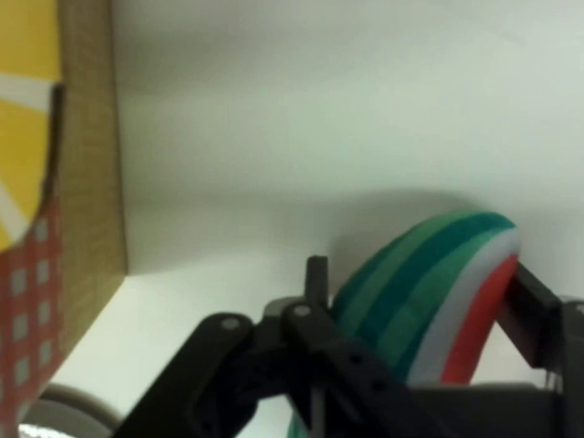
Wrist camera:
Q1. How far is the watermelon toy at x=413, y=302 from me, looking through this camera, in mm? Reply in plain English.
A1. The camera is 132 mm from the watermelon toy at x=413, y=302.

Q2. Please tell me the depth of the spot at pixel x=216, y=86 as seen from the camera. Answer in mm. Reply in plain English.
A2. 175 mm or so.

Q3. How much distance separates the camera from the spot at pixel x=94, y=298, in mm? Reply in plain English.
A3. Somewhere near 159 mm.

